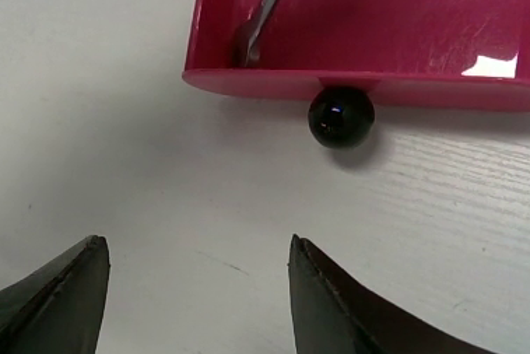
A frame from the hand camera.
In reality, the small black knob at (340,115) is 2.9 cm wide.
